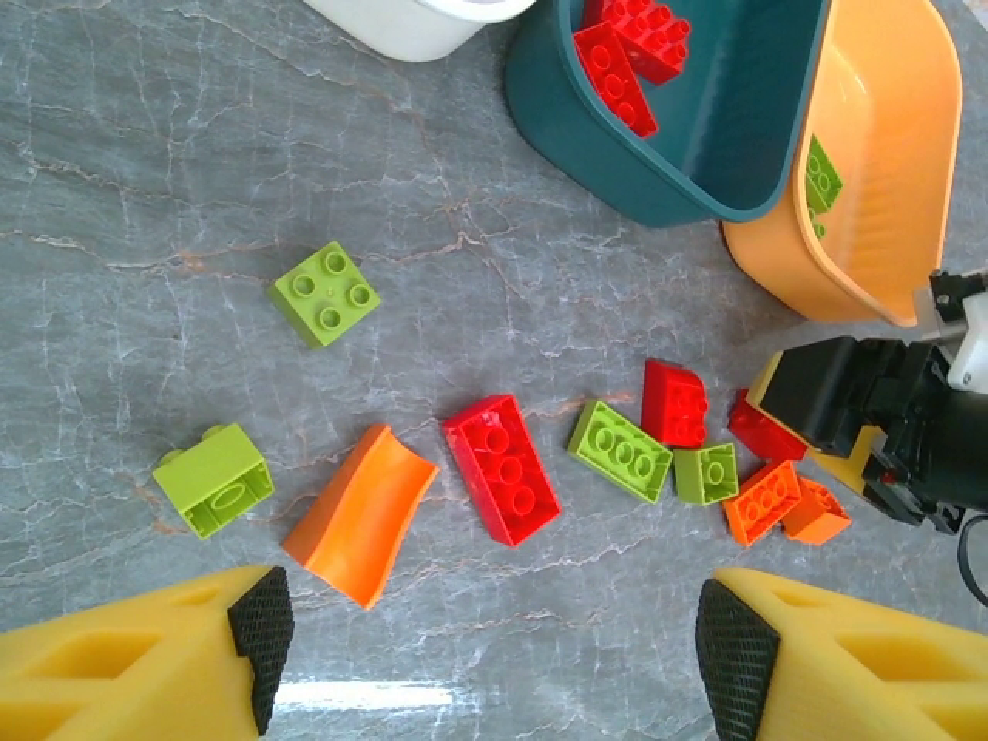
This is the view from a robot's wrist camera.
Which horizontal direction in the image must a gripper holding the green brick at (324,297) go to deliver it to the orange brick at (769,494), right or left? right
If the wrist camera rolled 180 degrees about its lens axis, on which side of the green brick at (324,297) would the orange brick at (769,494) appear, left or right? left
